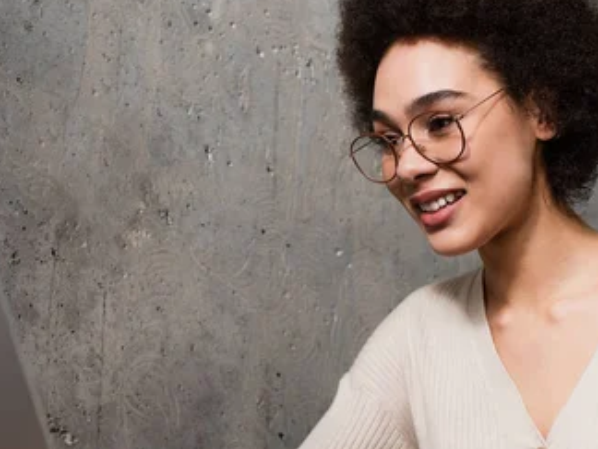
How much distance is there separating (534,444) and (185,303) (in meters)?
0.57

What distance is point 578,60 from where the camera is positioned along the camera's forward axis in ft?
5.13

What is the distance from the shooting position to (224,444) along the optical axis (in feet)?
5.76

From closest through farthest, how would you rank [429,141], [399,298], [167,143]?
[429,141], [167,143], [399,298]

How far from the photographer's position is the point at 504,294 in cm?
163

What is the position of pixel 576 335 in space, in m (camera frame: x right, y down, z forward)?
(0.37, 0.15, 1.51)

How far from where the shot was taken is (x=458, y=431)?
1.51 metres

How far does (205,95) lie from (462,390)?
2.01ft

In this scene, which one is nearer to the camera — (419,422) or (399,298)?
(419,422)

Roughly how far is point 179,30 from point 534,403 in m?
0.77

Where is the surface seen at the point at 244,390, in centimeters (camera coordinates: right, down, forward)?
(-9, 26, 180)

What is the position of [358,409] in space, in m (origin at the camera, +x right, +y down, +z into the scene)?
(0.08, 0.26, 1.60)

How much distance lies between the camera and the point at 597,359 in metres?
1.41

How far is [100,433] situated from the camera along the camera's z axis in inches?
62.6

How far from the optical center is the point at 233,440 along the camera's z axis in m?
1.77

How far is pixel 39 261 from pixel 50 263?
0.7 inches

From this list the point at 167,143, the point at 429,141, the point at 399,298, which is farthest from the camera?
the point at 399,298

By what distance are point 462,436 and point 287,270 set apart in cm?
49

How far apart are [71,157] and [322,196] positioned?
517 mm

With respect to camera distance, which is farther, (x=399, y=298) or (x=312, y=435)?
(x=399, y=298)

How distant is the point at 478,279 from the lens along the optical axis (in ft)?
5.57

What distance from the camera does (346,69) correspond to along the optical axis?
1734mm
